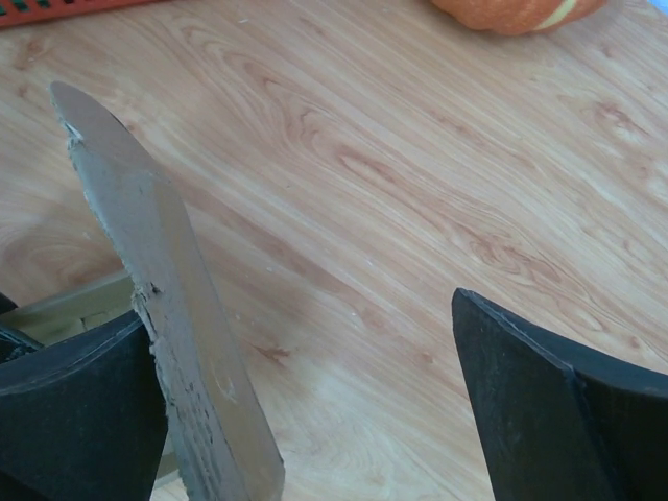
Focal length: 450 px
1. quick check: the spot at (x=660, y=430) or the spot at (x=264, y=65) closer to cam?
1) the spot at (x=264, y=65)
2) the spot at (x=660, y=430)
2
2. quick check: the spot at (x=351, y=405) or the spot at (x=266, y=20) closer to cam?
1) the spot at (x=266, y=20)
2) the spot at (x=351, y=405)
2
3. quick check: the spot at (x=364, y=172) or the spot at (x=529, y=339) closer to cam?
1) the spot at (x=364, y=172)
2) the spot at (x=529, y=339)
2
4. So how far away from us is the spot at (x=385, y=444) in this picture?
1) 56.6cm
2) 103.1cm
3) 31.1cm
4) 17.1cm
3
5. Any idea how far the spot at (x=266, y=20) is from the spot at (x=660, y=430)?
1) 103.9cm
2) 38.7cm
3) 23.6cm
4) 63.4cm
2
